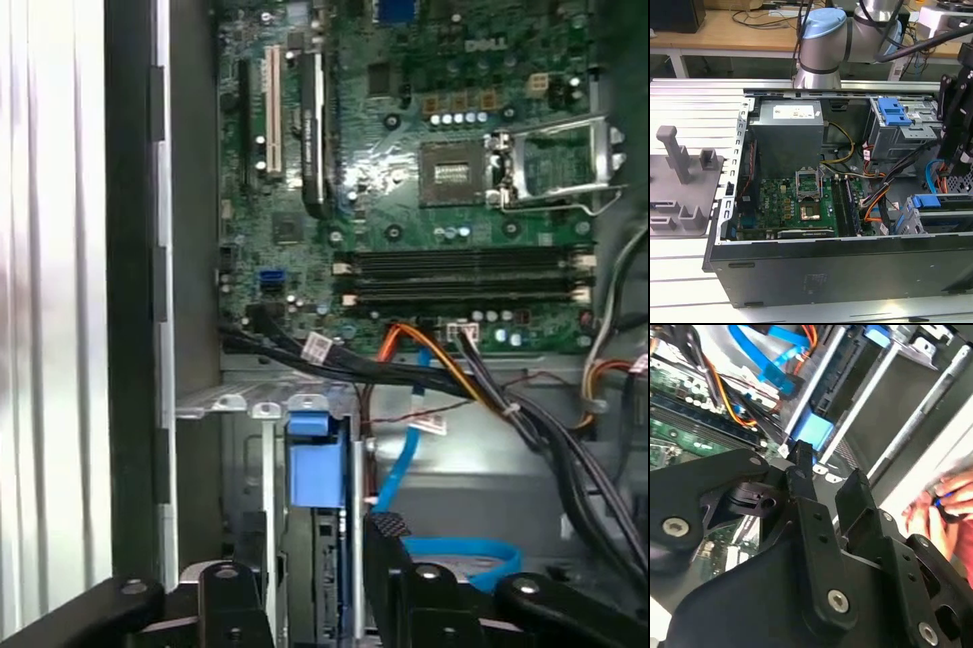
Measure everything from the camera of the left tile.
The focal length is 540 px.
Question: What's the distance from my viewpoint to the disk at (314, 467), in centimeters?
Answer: Roughly 22.6 cm.

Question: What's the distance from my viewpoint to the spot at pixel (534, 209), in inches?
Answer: Somewhere near 13.8 in.

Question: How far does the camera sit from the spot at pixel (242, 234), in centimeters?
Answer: I'd say 37.1 cm.

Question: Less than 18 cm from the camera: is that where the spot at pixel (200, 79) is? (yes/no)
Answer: no

